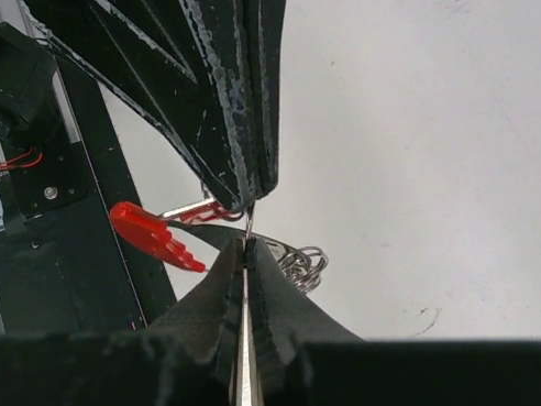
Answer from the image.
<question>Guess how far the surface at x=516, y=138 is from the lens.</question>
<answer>58.3 cm</answer>
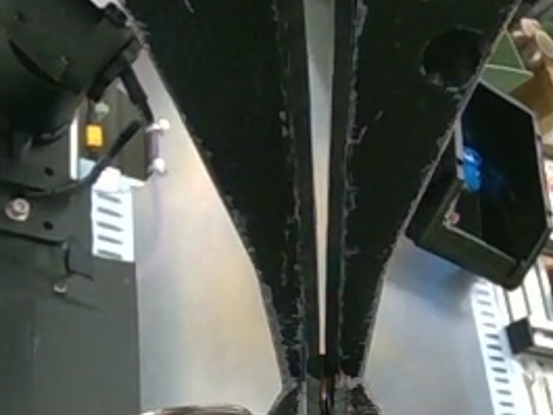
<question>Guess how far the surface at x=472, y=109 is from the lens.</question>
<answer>88.4 cm</answer>
